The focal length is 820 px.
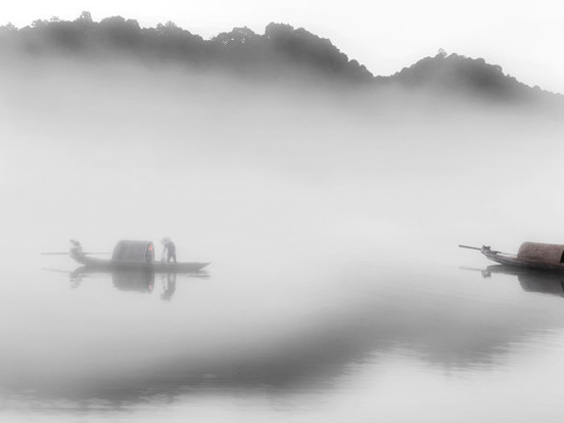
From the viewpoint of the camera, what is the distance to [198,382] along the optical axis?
30588mm

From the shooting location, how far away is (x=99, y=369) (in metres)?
32.9

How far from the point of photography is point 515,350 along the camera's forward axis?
37914 millimetres

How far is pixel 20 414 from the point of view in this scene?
26389 mm

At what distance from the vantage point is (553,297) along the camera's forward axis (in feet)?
182

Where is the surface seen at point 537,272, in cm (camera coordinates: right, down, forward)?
(2087, 502, 6776)

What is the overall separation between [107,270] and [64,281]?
14.7 ft

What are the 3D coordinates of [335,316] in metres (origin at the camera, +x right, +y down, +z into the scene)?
(2.99, 5.96, 46.55)

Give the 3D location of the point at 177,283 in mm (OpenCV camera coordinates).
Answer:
(-7551, 5214, 58491)

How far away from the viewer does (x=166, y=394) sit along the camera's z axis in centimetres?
2873

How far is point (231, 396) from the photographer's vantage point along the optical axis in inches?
1127

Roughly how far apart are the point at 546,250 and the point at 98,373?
44.8 metres

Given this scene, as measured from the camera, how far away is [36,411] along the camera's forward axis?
1053 inches

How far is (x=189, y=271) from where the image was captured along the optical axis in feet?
204

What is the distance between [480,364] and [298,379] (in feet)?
27.8
